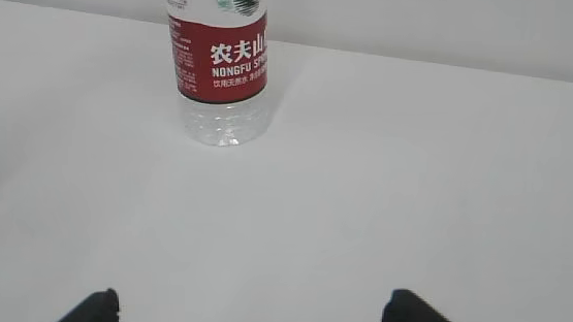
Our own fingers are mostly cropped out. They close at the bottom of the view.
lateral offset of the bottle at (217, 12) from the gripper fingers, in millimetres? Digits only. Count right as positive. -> -14
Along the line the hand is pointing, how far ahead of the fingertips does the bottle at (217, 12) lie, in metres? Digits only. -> 0.214
